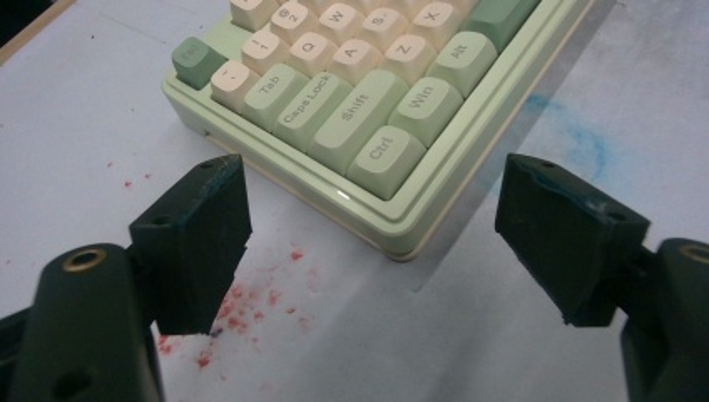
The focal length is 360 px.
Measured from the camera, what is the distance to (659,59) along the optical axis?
13.6cm

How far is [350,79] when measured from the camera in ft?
0.456

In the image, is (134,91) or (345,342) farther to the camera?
(134,91)

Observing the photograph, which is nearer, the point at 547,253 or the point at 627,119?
the point at 547,253

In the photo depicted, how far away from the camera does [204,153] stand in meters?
0.183

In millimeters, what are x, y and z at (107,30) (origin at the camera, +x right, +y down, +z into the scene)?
(-189, -130, 276)

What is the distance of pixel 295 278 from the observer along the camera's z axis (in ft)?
0.449

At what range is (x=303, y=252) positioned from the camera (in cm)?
14.1

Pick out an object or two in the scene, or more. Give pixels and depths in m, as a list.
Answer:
- keyboard (351,92): 0.132 m

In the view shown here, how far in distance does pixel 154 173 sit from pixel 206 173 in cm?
11.3

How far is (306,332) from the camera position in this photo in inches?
4.98

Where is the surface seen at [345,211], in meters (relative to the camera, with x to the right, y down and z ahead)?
(-0.003, 0.003, 0.123)

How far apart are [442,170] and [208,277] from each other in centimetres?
7.7

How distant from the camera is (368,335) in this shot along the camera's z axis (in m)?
0.120

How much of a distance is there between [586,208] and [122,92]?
259 millimetres

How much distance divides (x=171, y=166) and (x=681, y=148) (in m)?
0.213

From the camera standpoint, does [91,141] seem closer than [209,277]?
No

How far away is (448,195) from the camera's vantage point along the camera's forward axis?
125 millimetres
